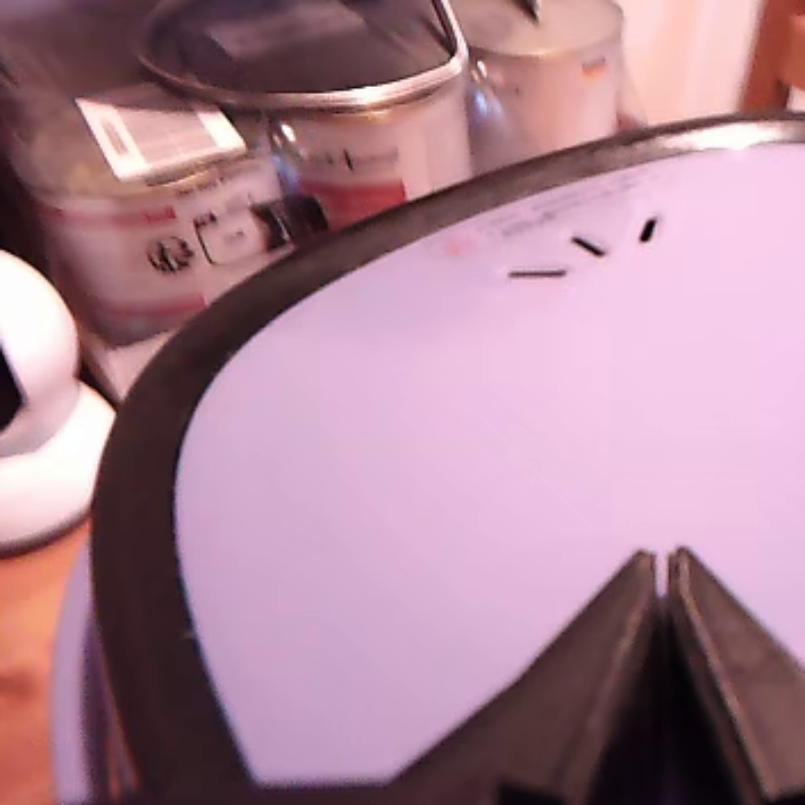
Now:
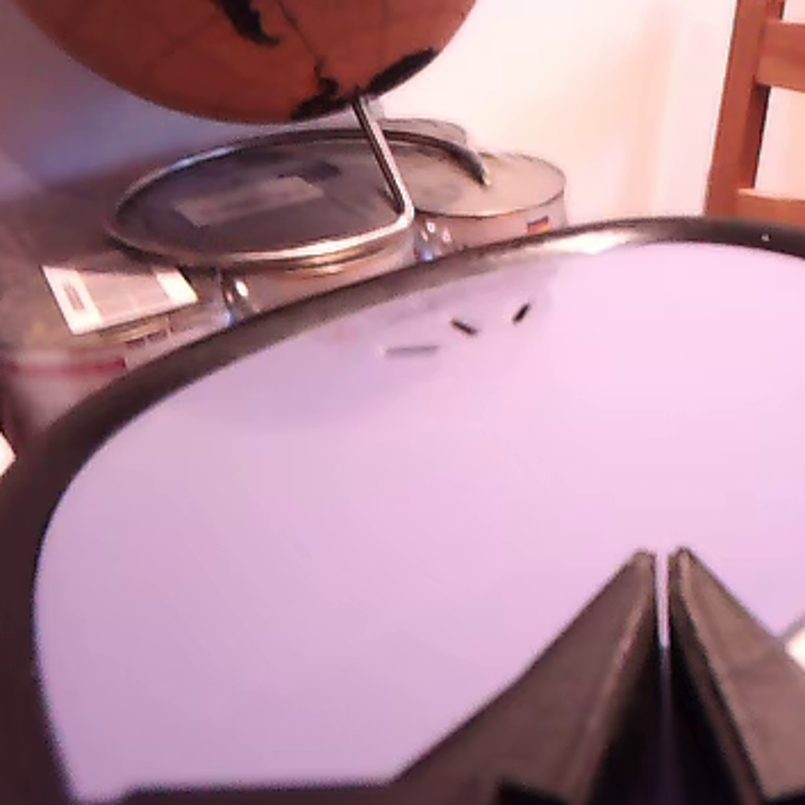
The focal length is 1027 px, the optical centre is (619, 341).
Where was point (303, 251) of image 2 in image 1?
[351, 93]
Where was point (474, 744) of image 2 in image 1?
on the gripper
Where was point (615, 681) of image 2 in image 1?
on the gripper
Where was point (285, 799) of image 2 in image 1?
on the gripper
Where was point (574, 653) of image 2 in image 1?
on the gripper
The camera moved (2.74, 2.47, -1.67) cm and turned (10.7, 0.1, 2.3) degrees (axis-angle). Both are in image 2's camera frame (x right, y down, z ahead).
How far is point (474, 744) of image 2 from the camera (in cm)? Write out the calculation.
Same point in image 1: it moves with the camera, so can't triangulate
Estimated depth ≈ 8.5 cm
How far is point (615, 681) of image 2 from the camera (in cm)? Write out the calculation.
Same point in image 1: it moves with the camera, so can't triangulate
Estimated depth ≈ 9.6 cm
